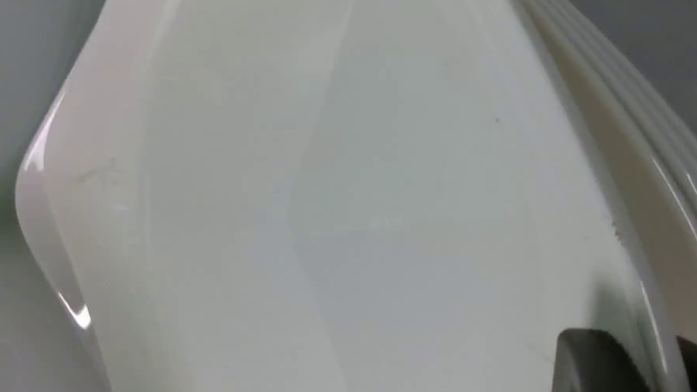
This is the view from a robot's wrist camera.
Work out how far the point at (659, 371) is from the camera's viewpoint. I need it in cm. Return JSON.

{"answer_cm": 8.7}

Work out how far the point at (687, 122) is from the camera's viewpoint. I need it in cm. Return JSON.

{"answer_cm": 19.0}

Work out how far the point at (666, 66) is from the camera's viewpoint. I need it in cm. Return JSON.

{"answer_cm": 19.3}

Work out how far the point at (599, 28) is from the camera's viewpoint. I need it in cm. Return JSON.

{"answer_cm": 20.1}

